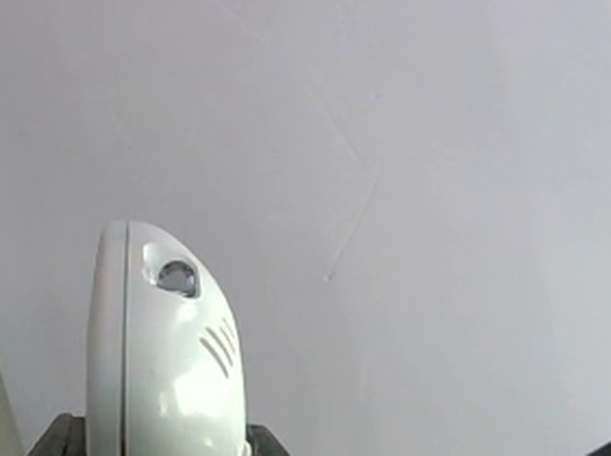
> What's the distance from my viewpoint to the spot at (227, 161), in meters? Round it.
The spot at (227, 161) sits about 0.76 meters away.
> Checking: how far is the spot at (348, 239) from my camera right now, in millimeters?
Estimated at 774 millimeters.
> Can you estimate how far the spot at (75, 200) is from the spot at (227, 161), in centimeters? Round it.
Just about 14 centimeters.
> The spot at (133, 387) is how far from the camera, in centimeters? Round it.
About 9 centimeters.
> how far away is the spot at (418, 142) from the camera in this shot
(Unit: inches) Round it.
The depth is 31 inches.
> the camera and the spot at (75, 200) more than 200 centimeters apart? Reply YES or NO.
NO
